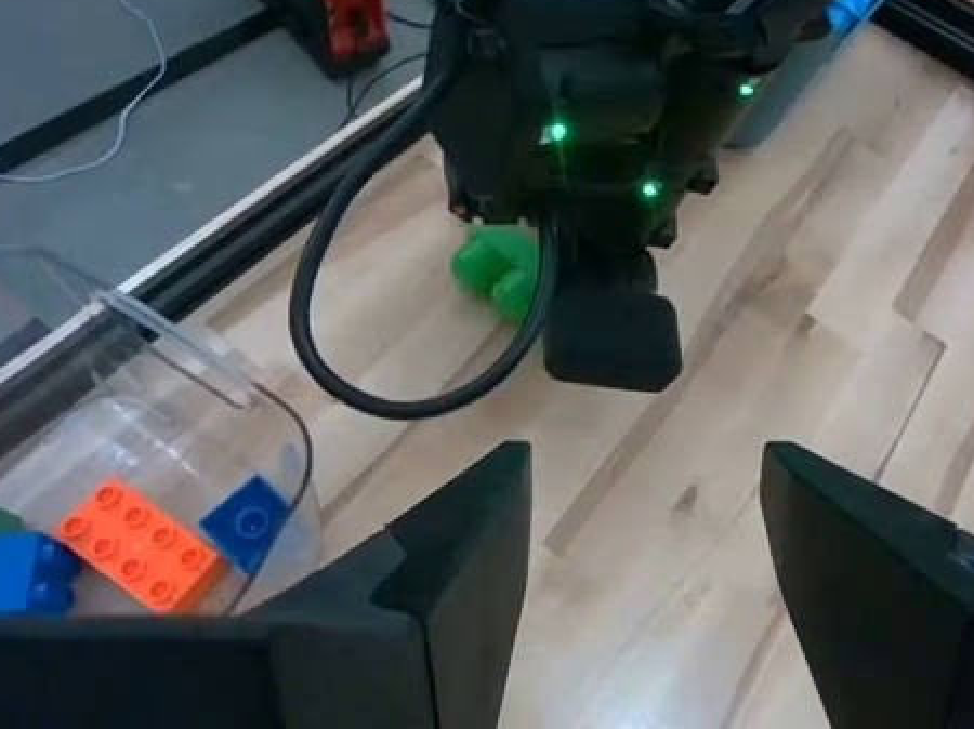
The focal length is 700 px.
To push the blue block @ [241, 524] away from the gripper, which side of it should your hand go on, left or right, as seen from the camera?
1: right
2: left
1

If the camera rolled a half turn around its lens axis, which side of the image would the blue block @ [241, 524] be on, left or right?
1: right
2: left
1

